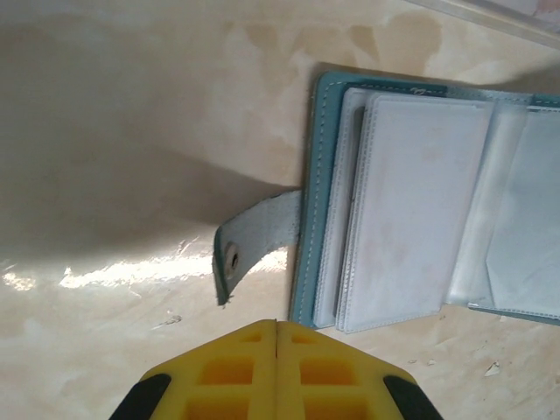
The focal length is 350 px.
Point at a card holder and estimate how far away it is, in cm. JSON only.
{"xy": [411, 210], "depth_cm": 13.4}
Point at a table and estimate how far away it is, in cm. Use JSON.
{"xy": [131, 271], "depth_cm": 11.5}
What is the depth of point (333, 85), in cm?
11.5
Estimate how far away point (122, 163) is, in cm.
10.3
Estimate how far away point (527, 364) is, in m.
0.240
